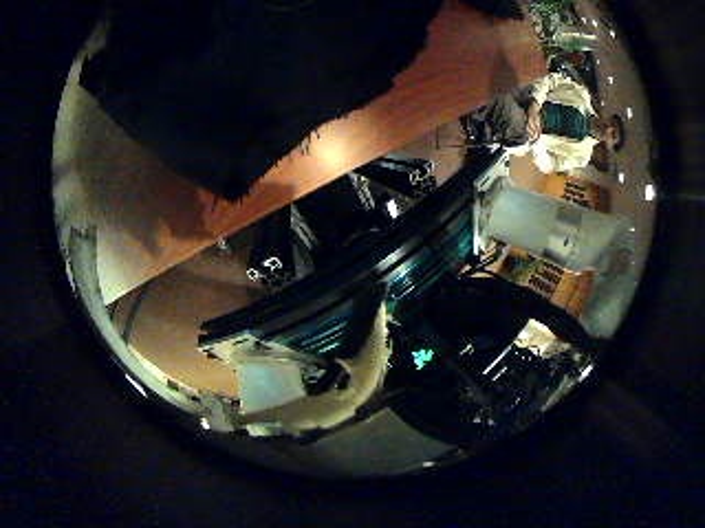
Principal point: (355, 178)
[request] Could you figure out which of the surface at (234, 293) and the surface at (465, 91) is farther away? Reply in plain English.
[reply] The surface at (234, 293) is deeper.
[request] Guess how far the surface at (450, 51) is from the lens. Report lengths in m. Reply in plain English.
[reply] Maybe 0.085m.
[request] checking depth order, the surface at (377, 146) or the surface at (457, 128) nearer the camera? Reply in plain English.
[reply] The surface at (377, 146) is in front.
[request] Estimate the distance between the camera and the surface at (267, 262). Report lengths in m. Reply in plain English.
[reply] I'd estimate 0.167m.
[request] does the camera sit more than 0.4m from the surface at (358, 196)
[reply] Yes
